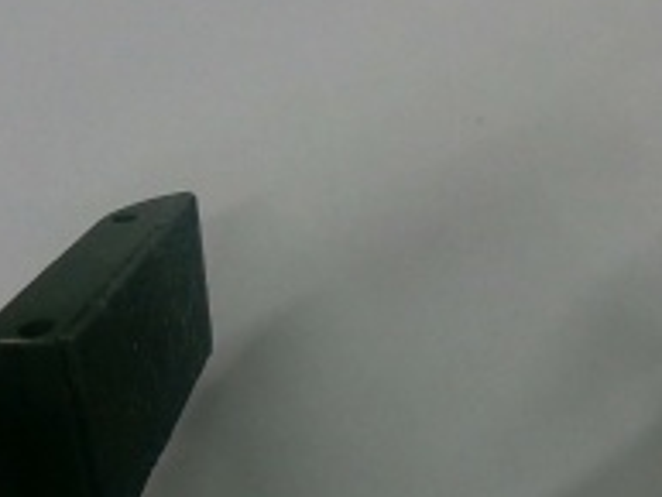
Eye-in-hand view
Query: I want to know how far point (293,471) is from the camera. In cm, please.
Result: I'd say 9.9 cm.
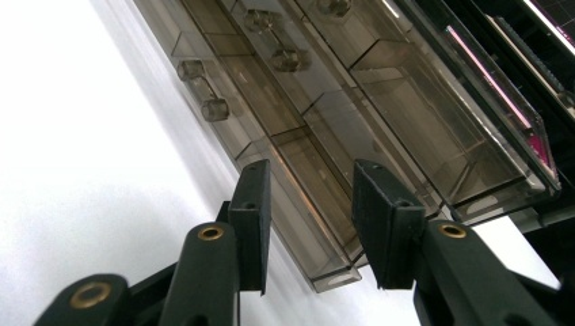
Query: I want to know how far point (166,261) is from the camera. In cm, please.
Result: I'd say 11.8 cm.
